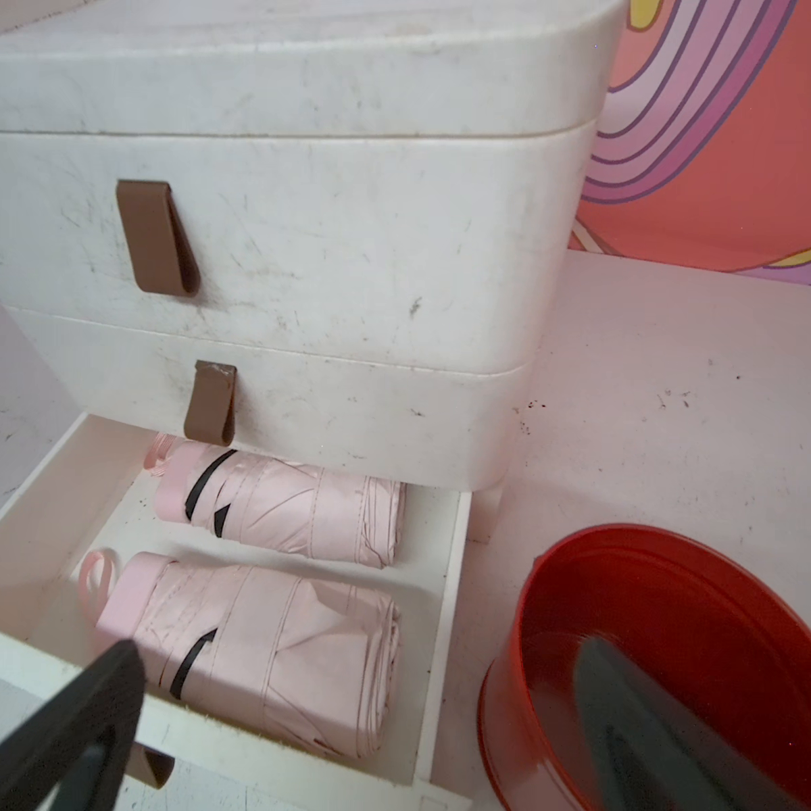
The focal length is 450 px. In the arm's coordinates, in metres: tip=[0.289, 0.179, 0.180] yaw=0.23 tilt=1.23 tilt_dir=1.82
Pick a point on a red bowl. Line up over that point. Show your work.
Red bowl: at (683, 632)
Going straight down, the gripper lands at: (386, 782)
Offset right in the image: about 0.126 m
Offset up in the image: about 0.039 m
Image right, in the arm's axes = (cos(yaw), sin(yaw)) = (cos(0.23), sin(0.23)) = (0.974, 0.228)
Image up, in the arm's axes = (-sin(yaw), cos(yaw)) = (-0.228, 0.974)
Move = offset right * image right + offset up * image up = 0.126 * (0.974, 0.228) + 0.039 * (-0.228, 0.974) = (0.114, 0.067) m
New position = tip + move = (0.289, 0.179) + (0.114, 0.067) = (0.403, 0.246) m
Length of the move = sqrt(0.114^2 + 0.067^2) = 0.132 m
Already lined up (within 0.02 m)? 0.132 >= 0.02, so no
